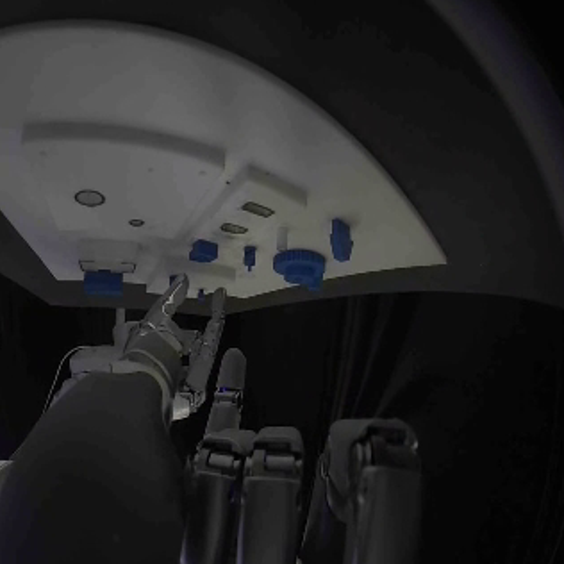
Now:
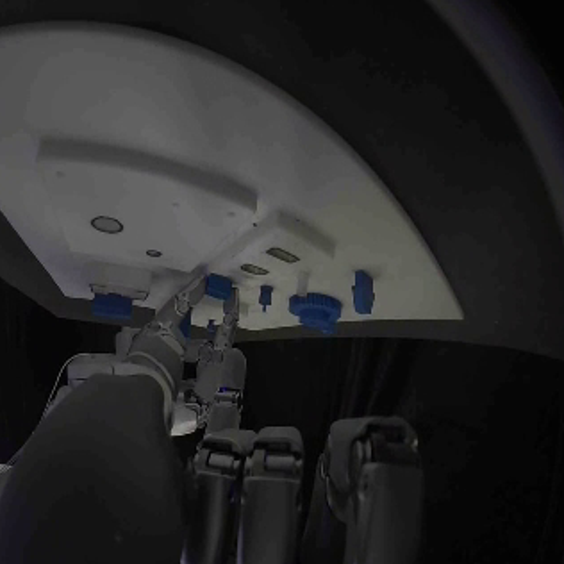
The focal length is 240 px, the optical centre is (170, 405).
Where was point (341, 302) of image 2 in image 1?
[323, 256]
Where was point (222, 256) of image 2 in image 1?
[202, 218]
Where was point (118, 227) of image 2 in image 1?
[100, 199]
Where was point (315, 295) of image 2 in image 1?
[296, 251]
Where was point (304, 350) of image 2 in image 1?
[298, 318]
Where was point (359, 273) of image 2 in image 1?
[336, 222]
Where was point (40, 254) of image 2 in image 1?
[29, 237]
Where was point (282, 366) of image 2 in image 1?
[278, 336]
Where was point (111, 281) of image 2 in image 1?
[99, 255]
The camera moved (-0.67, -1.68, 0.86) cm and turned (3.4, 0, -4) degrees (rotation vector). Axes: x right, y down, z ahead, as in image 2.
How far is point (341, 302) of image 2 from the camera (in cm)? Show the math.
In image 1: (323, 256)
Lens distortion: too large to triangulate
Depth ≈ 20.9 cm
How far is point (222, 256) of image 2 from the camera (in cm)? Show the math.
In image 1: (202, 218)
Lens distortion: too large to triangulate
Depth ≈ 17.8 cm
